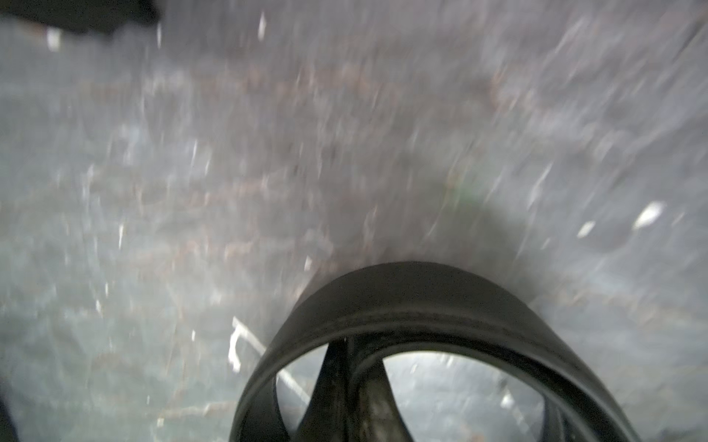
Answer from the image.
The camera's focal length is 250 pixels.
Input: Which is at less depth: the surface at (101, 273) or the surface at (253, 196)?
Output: The surface at (253, 196)
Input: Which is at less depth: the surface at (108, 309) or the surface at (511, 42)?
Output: The surface at (511, 42)
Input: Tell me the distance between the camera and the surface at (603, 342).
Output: 84 mm
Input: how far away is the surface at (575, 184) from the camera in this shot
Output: 76 mm
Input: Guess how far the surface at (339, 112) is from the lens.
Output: 83 mm
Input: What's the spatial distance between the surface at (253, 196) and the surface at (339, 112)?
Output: 44 mm
